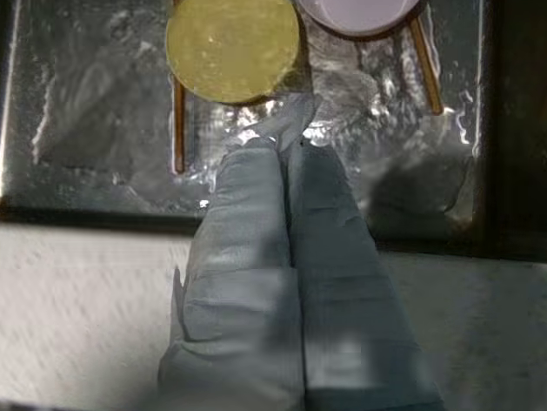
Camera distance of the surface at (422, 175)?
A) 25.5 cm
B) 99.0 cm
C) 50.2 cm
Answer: C
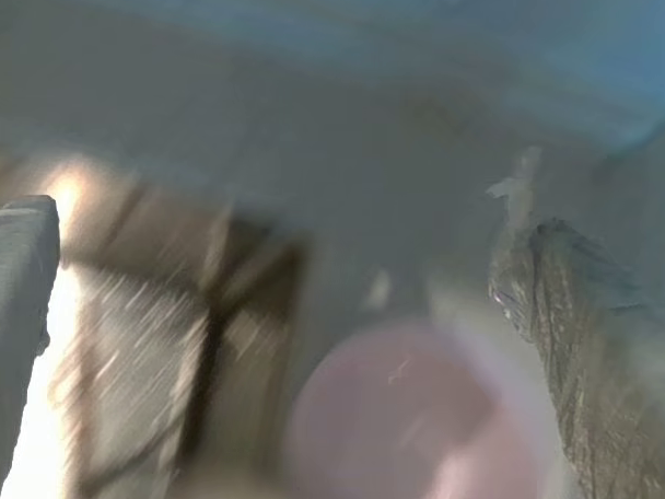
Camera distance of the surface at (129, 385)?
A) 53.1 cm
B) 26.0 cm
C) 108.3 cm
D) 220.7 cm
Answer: A
